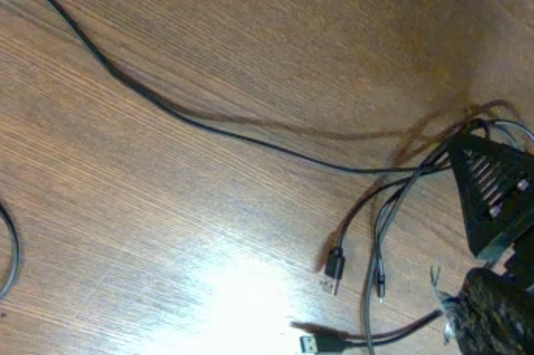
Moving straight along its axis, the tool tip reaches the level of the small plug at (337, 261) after 22.3 centimetres.
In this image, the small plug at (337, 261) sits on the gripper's right.
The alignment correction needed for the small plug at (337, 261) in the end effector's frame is 8.5 centimetres right and 19.8 centimetres down.
